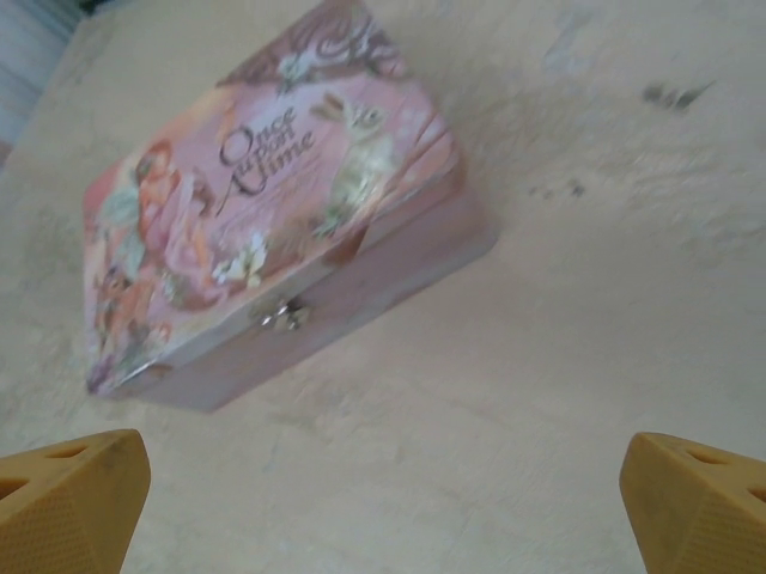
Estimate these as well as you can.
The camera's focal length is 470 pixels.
gripper advance to level with the small metal clasp at (283, 313) ... 14.8 centimetres
the small metal clasp at (283, 313) left-right offset ... left 5.4 centimetres
